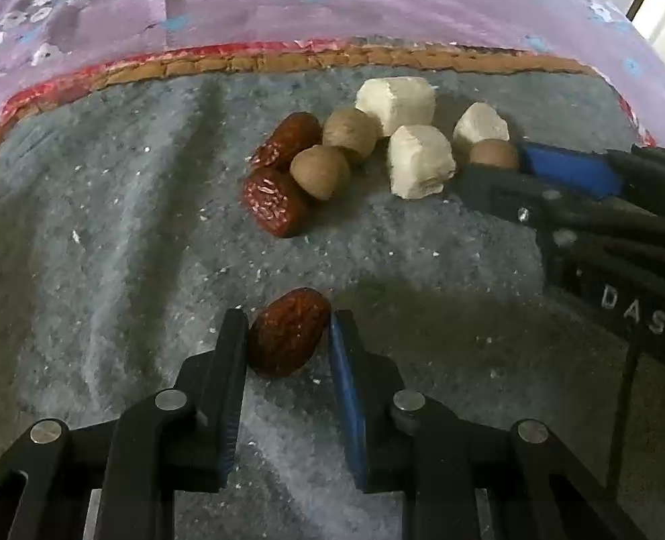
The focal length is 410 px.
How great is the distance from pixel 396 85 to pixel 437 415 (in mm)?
129

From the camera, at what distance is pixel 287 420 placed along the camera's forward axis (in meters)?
0.125

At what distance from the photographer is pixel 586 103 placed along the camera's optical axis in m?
0.211

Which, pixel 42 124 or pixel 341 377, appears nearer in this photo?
pixel 341 377

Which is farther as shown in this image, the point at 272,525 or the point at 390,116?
the point at 390,116

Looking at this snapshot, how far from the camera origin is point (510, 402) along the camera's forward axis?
138 mm

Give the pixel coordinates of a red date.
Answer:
[290, 341]

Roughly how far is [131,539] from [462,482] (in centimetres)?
5.4

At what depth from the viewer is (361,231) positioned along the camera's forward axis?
0.516 feet

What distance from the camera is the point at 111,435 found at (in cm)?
7.1

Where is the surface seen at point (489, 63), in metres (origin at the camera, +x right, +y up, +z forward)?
(0.095, 0.117, 0.208)

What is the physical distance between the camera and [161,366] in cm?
12.5

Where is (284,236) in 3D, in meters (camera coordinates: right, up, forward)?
(-0.017, 0.012, 0.147)

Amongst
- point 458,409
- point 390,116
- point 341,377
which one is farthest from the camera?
point 390,116

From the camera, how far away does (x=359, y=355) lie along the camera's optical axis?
102 millimetres

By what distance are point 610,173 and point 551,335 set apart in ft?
0.231

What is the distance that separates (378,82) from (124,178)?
112 millimetres

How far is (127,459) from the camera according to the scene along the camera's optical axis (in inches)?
2.42

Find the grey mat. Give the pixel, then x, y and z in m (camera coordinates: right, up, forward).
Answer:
[104,271], at (-0.082, -0.002, 0.133)
